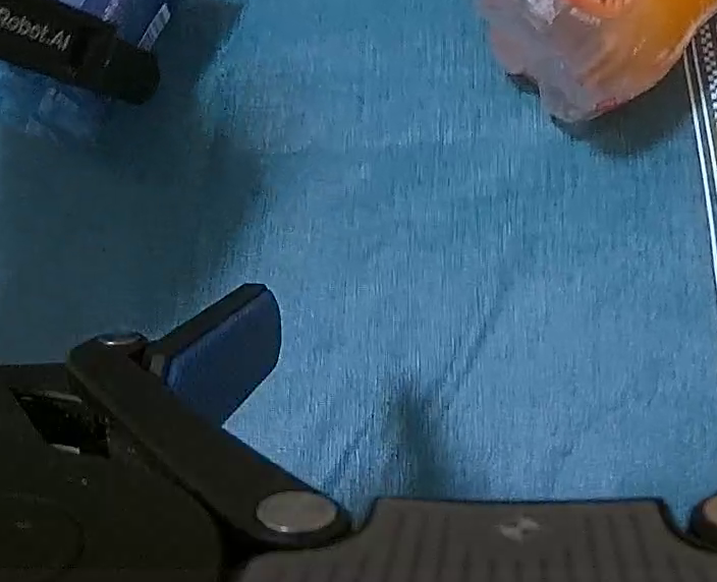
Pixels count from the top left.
> Is the spot at [355, 206] in excess of 10 centimeters from the lens?
yep
> The spot at [700, 324] is how far from the camera? Roughly is fine.
20 centimeters
> is the camera less than 34 centimeters away from the spot at [571, 155]
yep
